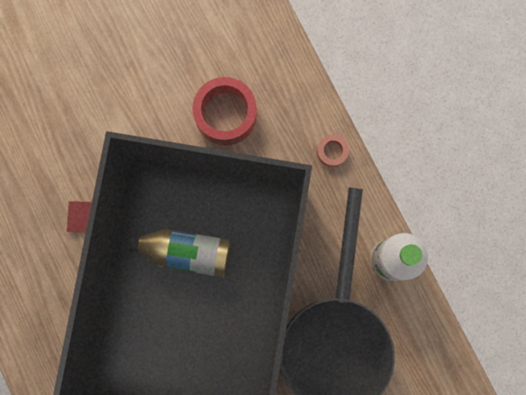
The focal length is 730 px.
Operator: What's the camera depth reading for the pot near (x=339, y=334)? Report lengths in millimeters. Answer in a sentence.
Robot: Along the camera's viewing axis, the pot near (x=339, y=334) is 1169mm out.
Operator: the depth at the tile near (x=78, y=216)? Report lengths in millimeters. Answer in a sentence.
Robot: From the lens, the tile near (x=78, y=216) is about 1186mm away.
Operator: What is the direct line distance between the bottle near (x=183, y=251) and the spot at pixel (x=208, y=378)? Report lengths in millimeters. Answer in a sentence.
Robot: The spot at pixel (x=208, y=378) lies at a distance from the bottle near (x=183, y=251) of about 212mm.
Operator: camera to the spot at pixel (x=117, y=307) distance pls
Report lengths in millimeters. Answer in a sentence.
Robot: The camera's distance to the spot at pixel (x=117, y=307) comes out to 1174mm.
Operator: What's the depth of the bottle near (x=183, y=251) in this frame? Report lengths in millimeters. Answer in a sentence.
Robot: From the lens, the bottle near (x=183, y=251) is about 1126mm away.
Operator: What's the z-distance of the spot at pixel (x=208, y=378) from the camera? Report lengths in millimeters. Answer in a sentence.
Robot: The camera is separated from the spot at pixel (x=208, y=378) by 1160mm.
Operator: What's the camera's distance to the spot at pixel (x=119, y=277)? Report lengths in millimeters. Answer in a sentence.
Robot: The spot at pixel (x=119, y=277) sits 1180mm from the camera.
